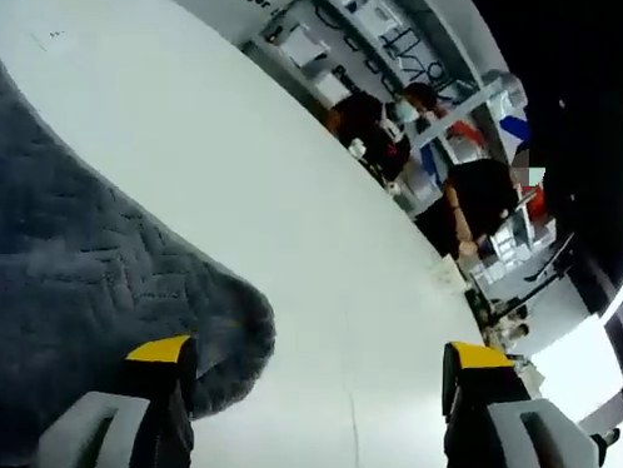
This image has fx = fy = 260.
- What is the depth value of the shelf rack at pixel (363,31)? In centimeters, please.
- Depth: 136.9 centimeters.
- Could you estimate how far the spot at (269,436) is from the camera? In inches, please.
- Roughly 5.4 inches from the viewpoint.
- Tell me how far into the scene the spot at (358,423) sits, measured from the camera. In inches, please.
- Looks like 7.8 inches.
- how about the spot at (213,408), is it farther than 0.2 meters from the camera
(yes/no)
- No.
